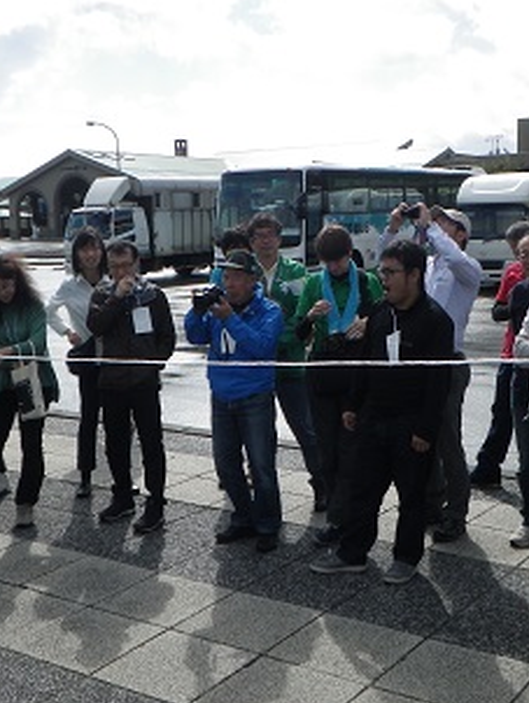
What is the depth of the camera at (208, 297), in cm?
513.0
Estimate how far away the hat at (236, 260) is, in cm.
520.0
